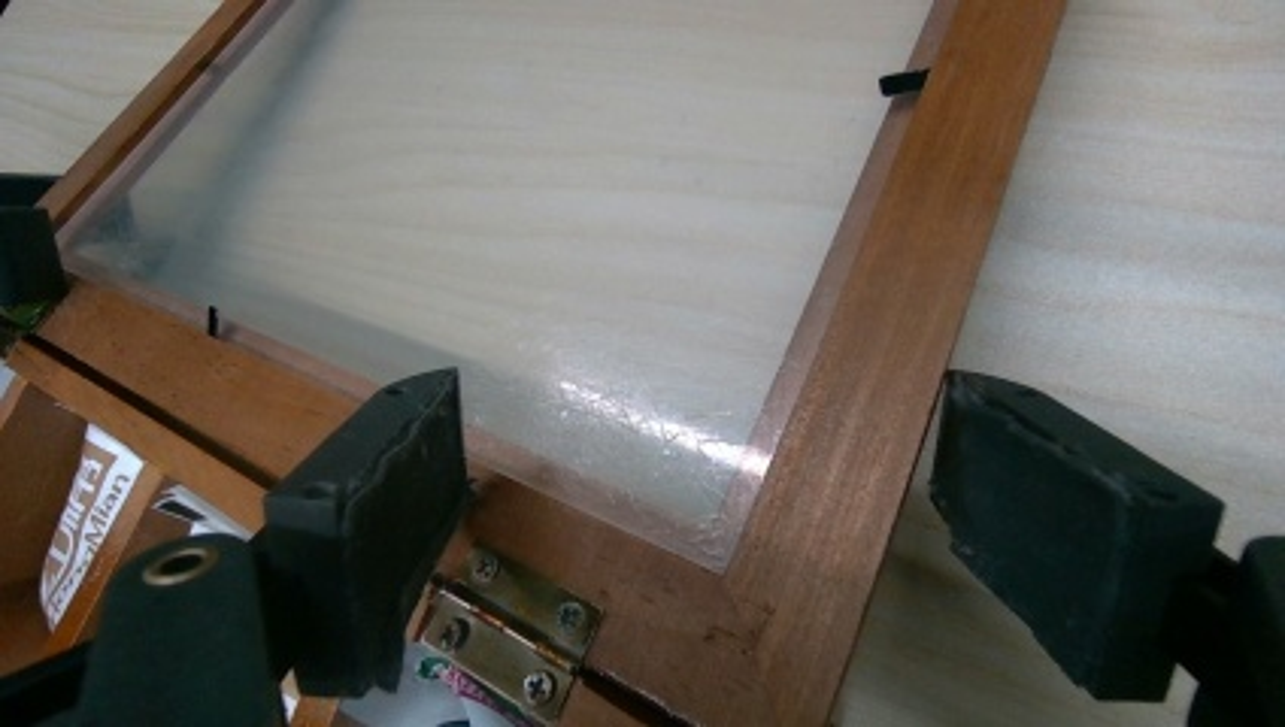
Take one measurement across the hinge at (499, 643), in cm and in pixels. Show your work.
Real size ≈ 1.6 cm
Opposite edges: (479, 681), (538, 574)
Size in the image = √((538 - 479)² + (681 - 574)²) = 122 px
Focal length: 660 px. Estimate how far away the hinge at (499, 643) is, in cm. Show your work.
Distance = focal length × real size / size in the image = 660 × 1.6 / 122 = 8.7 cm
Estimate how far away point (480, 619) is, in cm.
9.1
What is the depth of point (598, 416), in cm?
15.3
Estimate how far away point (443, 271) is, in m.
0.185
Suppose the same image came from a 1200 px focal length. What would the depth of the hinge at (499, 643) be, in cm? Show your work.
Distance = focal length × real size / size in the image = 1200 × 1.6 / 122 = 15.7 cm
